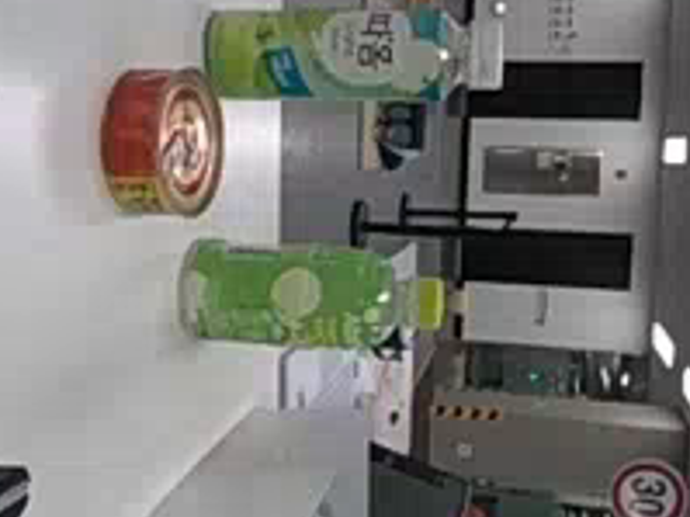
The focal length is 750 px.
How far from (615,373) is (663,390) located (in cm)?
97.6

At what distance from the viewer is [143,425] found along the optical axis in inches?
15.98

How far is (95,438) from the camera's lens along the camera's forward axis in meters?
0.362

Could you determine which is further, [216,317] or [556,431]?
[556,431]

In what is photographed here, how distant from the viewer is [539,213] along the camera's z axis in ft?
30.131

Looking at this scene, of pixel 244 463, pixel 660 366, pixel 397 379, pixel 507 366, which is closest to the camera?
pixel 244 463

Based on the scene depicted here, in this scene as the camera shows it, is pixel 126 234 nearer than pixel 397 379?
Yes

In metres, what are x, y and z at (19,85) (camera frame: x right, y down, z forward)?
(-0.125, -0.067, 0.291)

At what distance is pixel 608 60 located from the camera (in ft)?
28.502

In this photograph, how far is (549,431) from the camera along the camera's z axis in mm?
7316

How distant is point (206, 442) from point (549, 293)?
9.179 meters

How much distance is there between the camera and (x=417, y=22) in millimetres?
415

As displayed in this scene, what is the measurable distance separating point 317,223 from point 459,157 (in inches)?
228.32

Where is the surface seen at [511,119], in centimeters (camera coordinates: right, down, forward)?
(206.2, -171.9, 911.8)

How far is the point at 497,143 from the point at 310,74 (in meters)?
9.083

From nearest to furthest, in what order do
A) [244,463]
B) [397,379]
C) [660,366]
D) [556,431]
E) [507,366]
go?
[244,463]
[397,379]
[556,431]
[660,366]
[507,366]

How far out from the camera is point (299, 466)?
47.1 centimetres

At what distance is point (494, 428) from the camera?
7.452m

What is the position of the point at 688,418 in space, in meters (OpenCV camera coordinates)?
(3.284, 1.524, 7.078)

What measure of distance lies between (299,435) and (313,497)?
0.299 feet

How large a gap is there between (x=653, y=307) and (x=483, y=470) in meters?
3.108

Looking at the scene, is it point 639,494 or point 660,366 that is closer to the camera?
point 639,494

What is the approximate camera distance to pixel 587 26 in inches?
341.68
